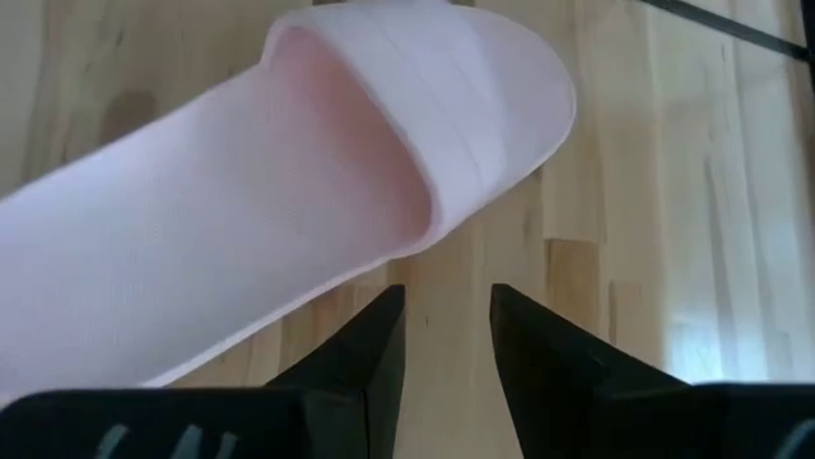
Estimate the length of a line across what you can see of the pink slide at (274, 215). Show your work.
Physical span ~ 8.2 cm
Opposite edges: (209, 90), (316, 295)
Apparent span = sqrt((316 - 209)**2 + (295 - 90)**2) = 231 px
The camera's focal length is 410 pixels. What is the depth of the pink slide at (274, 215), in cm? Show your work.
Depth = focal length * physical span / apparent span = 410 * 8.2 / 231 = 14.6 cm
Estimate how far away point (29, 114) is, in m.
0.148
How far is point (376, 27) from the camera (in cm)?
13.8
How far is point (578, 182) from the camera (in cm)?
23.7
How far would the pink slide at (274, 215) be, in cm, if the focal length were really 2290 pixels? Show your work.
Depth = focal length * physical span / apparent span = 2290 * 8.2 / 231 = 81.3 cm
